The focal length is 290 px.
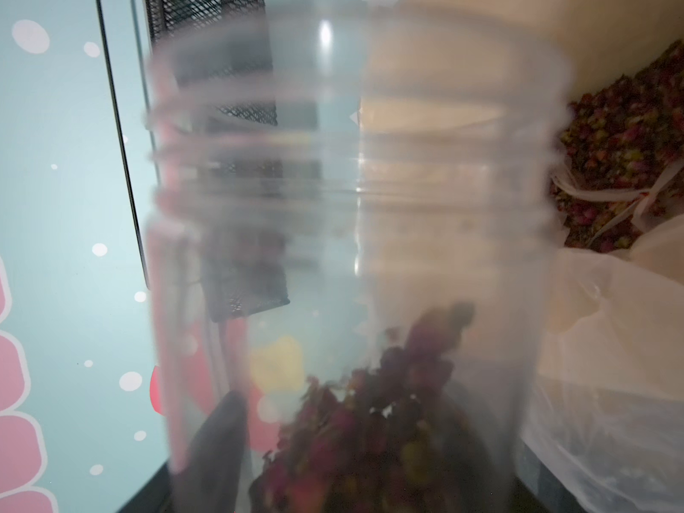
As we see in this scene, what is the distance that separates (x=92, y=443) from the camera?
1.304 feet

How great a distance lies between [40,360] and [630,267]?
1.887 ft

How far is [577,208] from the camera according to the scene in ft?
0.988

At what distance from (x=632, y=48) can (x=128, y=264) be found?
577 millimetres

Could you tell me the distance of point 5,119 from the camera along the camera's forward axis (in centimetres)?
31.3

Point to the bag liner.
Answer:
(631,400)

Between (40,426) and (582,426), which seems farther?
(40,426)

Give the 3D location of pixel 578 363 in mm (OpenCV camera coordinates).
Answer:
(88, 37, 110)

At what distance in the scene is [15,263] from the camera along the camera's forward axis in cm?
33.8

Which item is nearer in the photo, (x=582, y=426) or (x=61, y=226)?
(x=582, y=426)

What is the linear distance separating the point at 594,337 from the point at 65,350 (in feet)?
1.761

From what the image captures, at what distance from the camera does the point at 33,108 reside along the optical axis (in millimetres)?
321

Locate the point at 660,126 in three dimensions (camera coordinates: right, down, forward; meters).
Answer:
(0.270, -0.103, 0.246)

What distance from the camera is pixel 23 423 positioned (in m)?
0.365

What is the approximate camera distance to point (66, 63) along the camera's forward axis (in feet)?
1.068

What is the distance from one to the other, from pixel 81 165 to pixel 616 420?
20.09 inches

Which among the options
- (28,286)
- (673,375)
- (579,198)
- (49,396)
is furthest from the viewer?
(49,396)

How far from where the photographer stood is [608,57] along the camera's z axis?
0.247 metres
